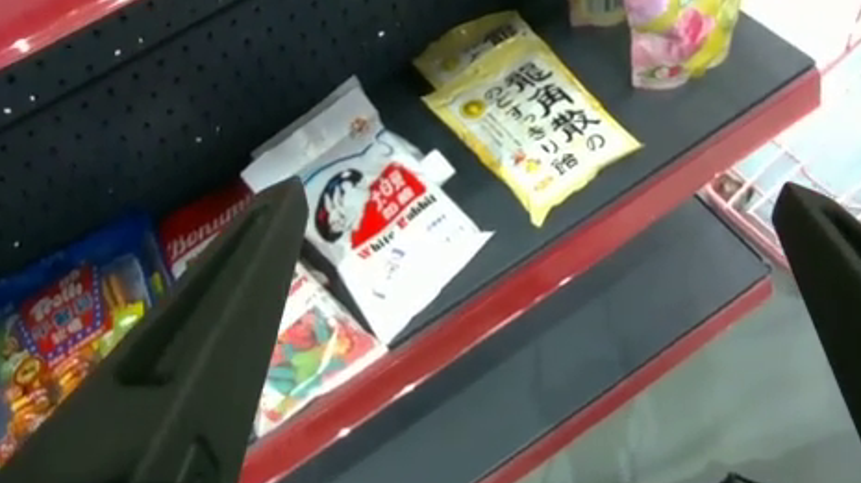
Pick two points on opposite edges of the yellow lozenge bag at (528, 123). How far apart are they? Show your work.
Actual size ≈ 13.0 cm
Edges: (485, 163), (577, 80)
Apparent size = √((577 − 485)² + (163 − 80)²) = 124 px
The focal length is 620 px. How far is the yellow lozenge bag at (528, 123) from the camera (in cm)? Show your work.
Depth = focal length × actual size ÷ apparent size = 620 × 13.0 ÷ 124 = 65.0 cm
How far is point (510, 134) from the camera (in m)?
0.600
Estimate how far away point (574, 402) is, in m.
0.889
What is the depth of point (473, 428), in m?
0.890
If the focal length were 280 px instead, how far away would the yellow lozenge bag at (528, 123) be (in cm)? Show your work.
Depth = focal length × actual size ÷ apparent size = 280 × 13.0 ÷ 124 = 29.4 cm
